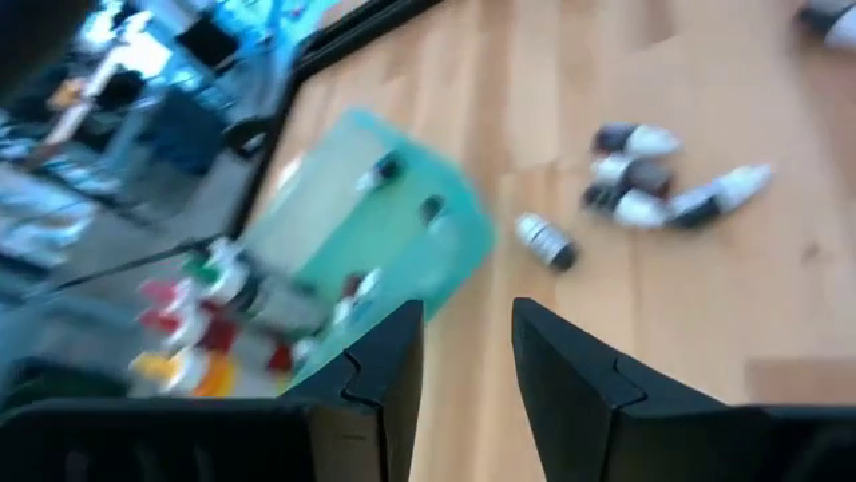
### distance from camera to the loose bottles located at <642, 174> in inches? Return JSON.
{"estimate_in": 9.8}

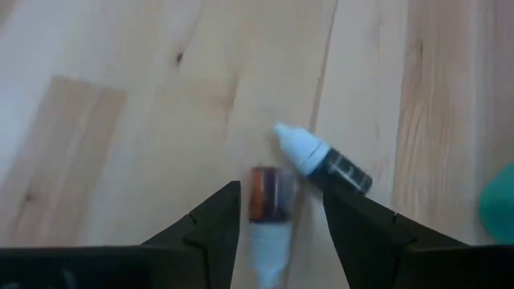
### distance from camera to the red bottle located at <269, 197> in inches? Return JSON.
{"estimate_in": 4.5}

